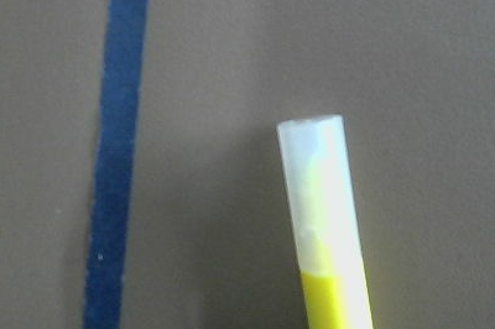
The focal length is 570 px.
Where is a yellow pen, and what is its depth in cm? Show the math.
Location: (313, 150)
Edges: (300, 268), (361, 259)
Apparent size = sqrt((361 - 300)^2 + (268 - 259)^2) = 62 px
True size: about 1.5 cm
Distance from the camera = focal length * true size / apparent size = 570 * 1.5 / 62 = 13.8 cm
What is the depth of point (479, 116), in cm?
14.1
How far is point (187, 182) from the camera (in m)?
0.146
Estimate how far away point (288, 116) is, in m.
0.144
